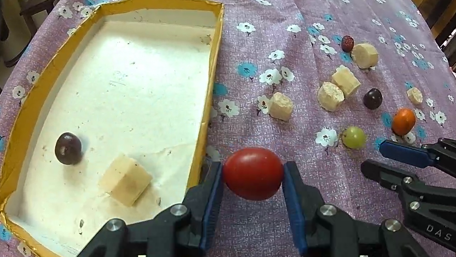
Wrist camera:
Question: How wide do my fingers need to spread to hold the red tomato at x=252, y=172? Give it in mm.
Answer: 31mm or so.

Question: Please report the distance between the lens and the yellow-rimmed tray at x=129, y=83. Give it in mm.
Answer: I'd say 209mm.

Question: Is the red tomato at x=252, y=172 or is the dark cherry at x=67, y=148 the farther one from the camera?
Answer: The dark cherry is further.

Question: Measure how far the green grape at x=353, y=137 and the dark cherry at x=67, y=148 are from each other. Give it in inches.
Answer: About 10.8in apart.

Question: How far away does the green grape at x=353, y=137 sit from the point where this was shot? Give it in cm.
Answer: It's about 21.1cm away.

